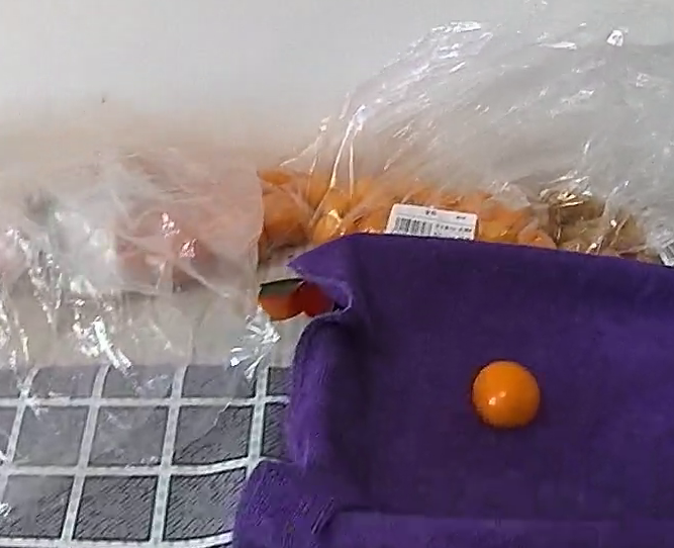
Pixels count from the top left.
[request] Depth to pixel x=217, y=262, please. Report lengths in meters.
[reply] Somewhere near 0.329 meters.
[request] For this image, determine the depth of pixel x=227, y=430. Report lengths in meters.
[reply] Around 0.282 meters.
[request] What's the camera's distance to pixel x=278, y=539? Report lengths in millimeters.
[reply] Maybe 199 millimeters.
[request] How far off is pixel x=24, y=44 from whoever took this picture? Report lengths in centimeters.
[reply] Pixel x=24, y=44 sits about 42.7 centimeters away.
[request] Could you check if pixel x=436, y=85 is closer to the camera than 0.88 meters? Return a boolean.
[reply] True
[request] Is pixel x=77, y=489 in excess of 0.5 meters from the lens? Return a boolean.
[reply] False
